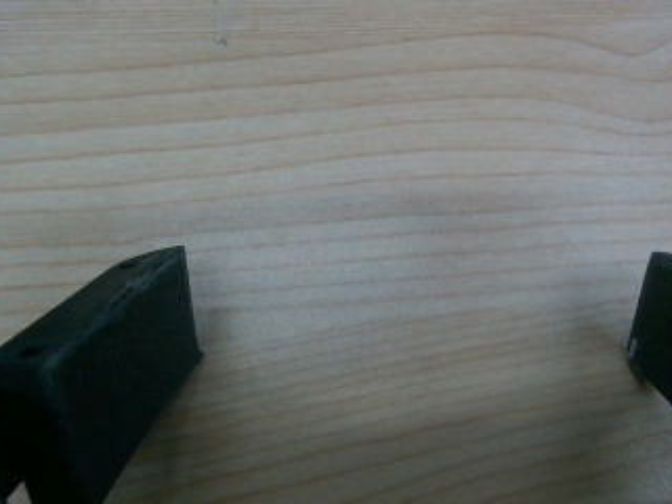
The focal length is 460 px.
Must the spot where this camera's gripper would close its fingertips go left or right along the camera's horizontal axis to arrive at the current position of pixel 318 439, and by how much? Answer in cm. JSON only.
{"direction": "left", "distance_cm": 2.2}

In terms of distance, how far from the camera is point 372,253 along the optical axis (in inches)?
4.17

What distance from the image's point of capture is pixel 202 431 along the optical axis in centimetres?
9.3

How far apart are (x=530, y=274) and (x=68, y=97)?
0.429ft

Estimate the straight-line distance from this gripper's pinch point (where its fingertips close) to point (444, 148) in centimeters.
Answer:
3.6

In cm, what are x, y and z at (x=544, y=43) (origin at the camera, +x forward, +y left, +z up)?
(13.0, -6.2, 6.2)

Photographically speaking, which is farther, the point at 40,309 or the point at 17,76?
the point at 17,76

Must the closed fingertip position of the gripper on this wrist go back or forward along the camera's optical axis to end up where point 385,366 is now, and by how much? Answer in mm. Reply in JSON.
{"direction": "back", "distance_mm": 17}

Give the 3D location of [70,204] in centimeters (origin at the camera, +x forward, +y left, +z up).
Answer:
(11.7, 6.5, 1.2)

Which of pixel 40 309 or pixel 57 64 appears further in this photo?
pixel 57 64

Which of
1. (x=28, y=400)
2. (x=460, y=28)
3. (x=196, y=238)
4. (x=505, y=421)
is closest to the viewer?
(x=28, y=400)

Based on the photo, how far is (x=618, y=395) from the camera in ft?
0.292

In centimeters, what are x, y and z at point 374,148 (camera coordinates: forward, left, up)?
(11.8, -1.0, 2.7)

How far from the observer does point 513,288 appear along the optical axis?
0.328ft

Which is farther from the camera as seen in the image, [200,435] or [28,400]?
[200,435]

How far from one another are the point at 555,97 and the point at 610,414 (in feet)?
0.273

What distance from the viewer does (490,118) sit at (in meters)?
0.120

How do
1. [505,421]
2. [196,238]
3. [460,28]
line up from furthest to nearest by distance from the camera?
1. [460,28]
2. [196,238]
3. [505,421]

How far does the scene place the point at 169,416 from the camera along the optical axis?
0.310ft

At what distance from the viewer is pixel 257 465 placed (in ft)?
0.294

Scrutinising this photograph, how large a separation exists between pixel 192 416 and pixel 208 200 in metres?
0.050

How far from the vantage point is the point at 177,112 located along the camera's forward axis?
12.7cm

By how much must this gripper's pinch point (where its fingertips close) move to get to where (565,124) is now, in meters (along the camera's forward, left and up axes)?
(0.005, -0.044, 0.042)

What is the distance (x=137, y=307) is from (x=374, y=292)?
0.162 feet

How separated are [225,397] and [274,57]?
0.094 meters

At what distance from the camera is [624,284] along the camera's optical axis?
3.88 inches

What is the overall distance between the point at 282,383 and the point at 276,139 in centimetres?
6.2
